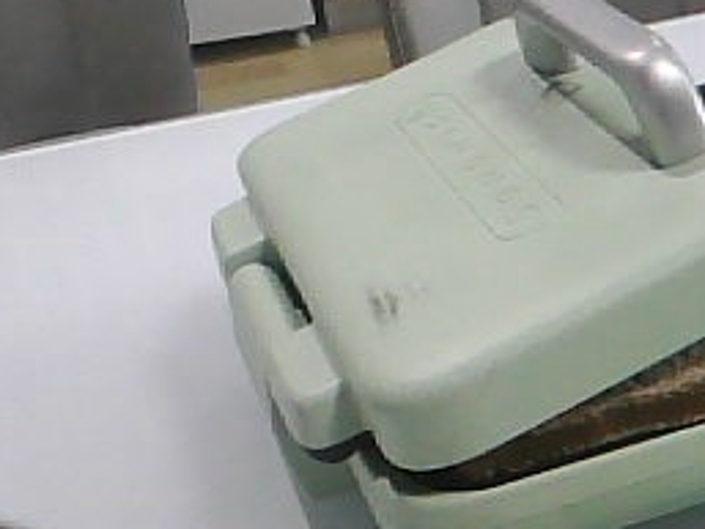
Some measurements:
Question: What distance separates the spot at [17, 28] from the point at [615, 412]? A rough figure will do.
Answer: 143 cm

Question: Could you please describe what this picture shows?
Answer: A pale green hinged appliance with a silver handle sits on a white surface, its lid slightly raised over something brown inside.

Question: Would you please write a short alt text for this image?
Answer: A light green sandwich-maker-style appliance with a metallic handle on a white table.

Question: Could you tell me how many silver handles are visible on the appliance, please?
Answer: One silver handle.

